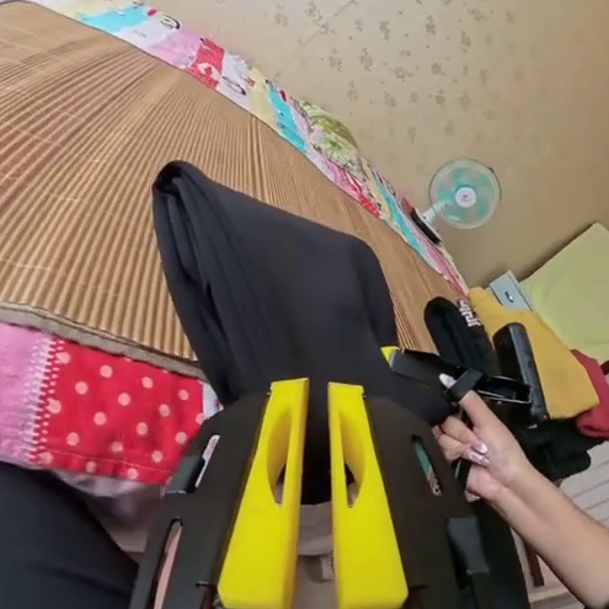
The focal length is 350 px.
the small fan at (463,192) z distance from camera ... 168 cm
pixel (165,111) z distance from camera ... 60 cm
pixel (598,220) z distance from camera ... 205 cm
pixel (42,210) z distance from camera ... 28 cm
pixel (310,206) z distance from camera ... 80 cm
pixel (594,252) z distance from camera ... 200 cm
